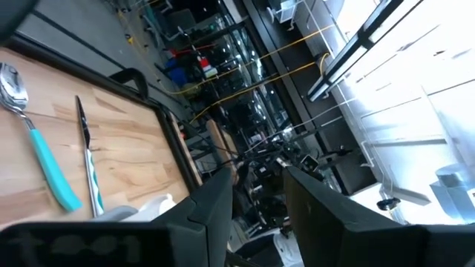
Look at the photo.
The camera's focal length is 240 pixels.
As pictured, are the gripper fingers to the right or the left of the spoon at <13, 97>?
Answer:
right
Which horizontal direction in the frame leads the knife at <96, 199> to the spoon at <13, 97>?
Answer:
left
is the knife at <96, 199> down or up from the spoon at <13, 97> in the frame
Answer:
down
